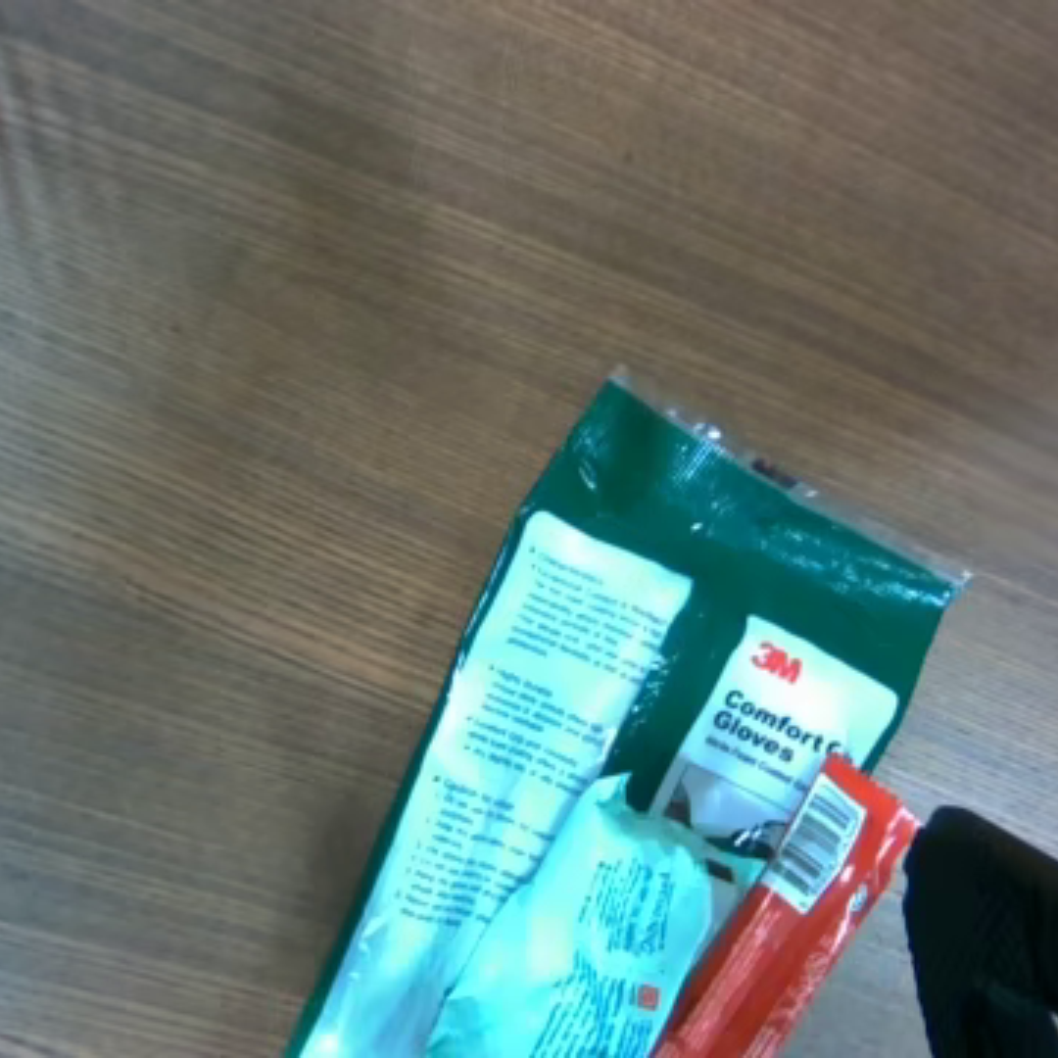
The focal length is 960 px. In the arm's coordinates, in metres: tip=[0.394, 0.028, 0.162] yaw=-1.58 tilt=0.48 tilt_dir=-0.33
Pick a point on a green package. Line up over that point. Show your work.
Green package: pixel (692, 650)
Spot straight below the gripper: (305, 650)
Error right in the image ≈ 0.109 m
Error up in the image ≈ 0.001 m
Image right, in the arm's axes = (cos(yaw), sin(yaw)) = (cos(-1.58), sin(-1.58)) = (-0.009, -1.000)
Image up, in the arm's axes = (-sin(yaw), cos(yaw)) = (1.000, -0.009)
Move = error right * image right + error up * image up = 0.109 * (-0.009, -1.000) + 0.001 * (1.000, -0.009) = (0.000, -0.109) m
Goal = tip + move = (0.394, 0.028) + (0.000, -0.109) = (0.394, -0.081) m
Length of the move = sqrt(0.000^2 + (-0.109)^2) = 0.109 m
Lined up before moving (within 0.02 m)? 0.109 >= 0.02, so no
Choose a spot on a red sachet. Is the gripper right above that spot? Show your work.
Red sachet: pixel (824, 883)
Spot straight below the gripper: (305, 650)
Error right in the image ≈ 0.129 m
Error up in the image ≈ -0.054 m
Image right, in the arm's axes = (cos(yaw), sin(yaw)) = (cos(-1.58), sin(-1.58)) = (-0.009, -1.000)
Image up, in the arm's axes = (-sin(yaw), cos(yaw)) = (1.000, -0.009)
Move = error right * image right + error up * image up = 0.129 * (-0.009, -1.000) + (-0.054) * (1.000, -0.009) = (-0.055, -0.129) m
Goal = tip + move = (0.394, 0.028) + (-0.055, -0.129) = (0.339, -0.101) m
Length of the move = sqrt((-0.055)^2 + (-0.129)^2) = 0.140 m
Lined up (within 0.02 m)? 0.140 >= 0.02, so no
